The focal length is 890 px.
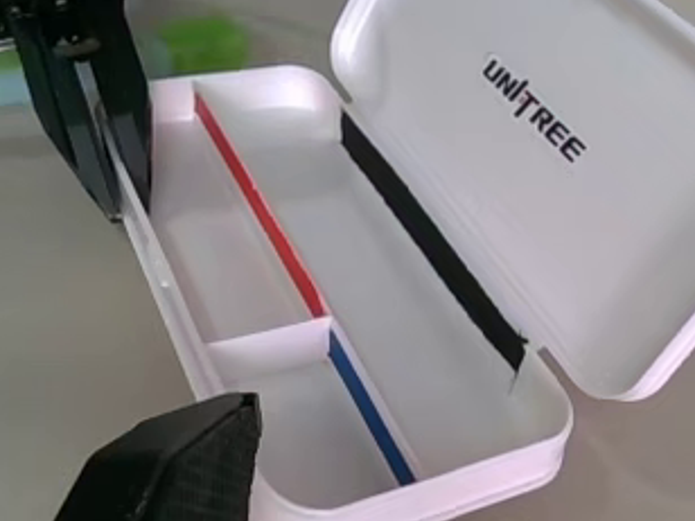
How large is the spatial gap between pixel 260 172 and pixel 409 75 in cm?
6.1

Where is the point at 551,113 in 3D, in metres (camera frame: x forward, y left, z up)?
(0.253, -0.058, 0.041)

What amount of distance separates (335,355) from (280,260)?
4.7cm

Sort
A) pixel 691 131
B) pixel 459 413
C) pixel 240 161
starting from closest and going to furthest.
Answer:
pixel 691 131 → pixel 459 413 → pixel 240 161

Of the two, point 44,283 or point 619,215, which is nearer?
point 619,215

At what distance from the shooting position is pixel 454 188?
28.3 centimetres

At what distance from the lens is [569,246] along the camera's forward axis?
9.50 inches

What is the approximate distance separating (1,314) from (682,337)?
0.189 m

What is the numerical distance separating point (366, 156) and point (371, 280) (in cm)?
4.8

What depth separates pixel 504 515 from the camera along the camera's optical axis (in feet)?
0.727

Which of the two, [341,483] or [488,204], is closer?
[341,483]

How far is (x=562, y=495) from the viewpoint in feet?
0.744

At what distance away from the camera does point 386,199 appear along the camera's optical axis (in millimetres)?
297

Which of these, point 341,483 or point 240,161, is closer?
point 341,483

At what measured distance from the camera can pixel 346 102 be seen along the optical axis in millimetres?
328

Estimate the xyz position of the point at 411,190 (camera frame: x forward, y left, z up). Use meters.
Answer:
(0.289, -0.021, 0.022)

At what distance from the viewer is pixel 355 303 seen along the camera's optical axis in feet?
0.899

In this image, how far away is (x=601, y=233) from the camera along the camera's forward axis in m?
0.233

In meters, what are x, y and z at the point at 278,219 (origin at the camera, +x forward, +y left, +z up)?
(0.300, 0.022, 0.013)

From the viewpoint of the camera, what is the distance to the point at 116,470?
0.075m

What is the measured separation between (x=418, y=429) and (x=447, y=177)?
8.7 centimetres

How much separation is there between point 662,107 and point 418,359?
0.097 m

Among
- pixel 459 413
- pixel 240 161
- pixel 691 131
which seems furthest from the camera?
pixel 240 161
